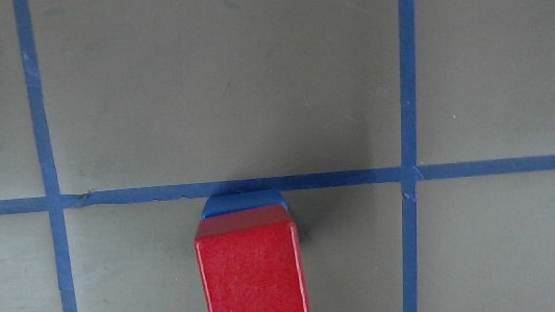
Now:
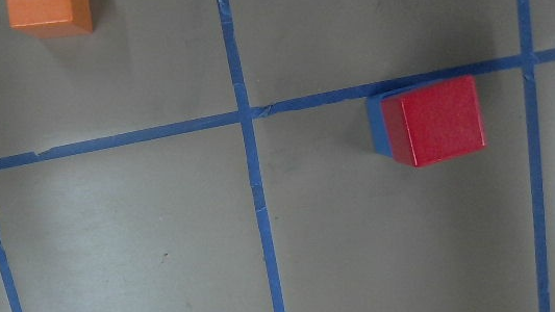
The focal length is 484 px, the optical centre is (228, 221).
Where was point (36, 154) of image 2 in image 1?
out of view
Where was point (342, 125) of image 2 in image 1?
[175, 228]
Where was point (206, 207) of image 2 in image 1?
[2, 310]
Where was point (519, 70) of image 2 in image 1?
[397, 185]
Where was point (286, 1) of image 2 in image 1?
[111, 68]
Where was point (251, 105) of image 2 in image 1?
[62, 192]
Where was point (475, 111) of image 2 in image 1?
[295, 269]
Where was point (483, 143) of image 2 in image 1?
[304, 310]
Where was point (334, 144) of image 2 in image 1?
[165, 250]
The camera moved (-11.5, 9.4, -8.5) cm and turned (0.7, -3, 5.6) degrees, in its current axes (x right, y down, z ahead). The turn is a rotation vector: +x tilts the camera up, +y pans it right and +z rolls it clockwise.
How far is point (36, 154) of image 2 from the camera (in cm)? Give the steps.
In image 1: out of view, so can't triangulate
Depth ≈ 43.3 cm
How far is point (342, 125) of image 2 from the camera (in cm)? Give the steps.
In image 1: (175, 228)
Lens distortion: small
Corrected for the turn = (175, 228) rotated by (-0.7, 3, -5.6) degrees = (202, 238)
Shift in x = 202 - 342 = -140 px
Pixels from centre = 202 - 228 = -26 px
Depth = (focal length × move right - pixels from centre × move ahead) / shift = (484 × (-11.5) - (-26) × (-8.5)) / (-140) = (-5566 - 221) / (-140) = -5787 / (-140) = 41.3 cm
